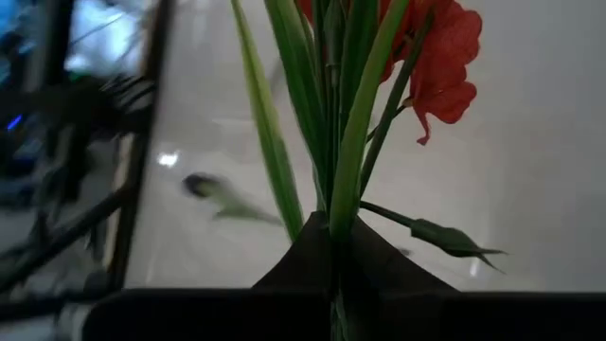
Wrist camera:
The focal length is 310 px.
Camera distance of the point at 489,184, in inches?
Maybe 8.1 inches.

Which object lies further away from the lens, the point at 146,276 or the point at 572,238?
The point at 146,276.

Who's closer to the camera, the point at 432,257 or the point at 155,40?
The point at 432,257 is nearer the lens.

Judging from the image, how far is the point at 96,289 from the point at 489,184, in inches?
~28.7 inches

How much is the distance from the point at 553,120 to the point at 155,40, in inches?
Best guess: 27.2 inches.

i need the depth for the point at 96,289
Report lengths in inches.
It's 24.5 inches away.

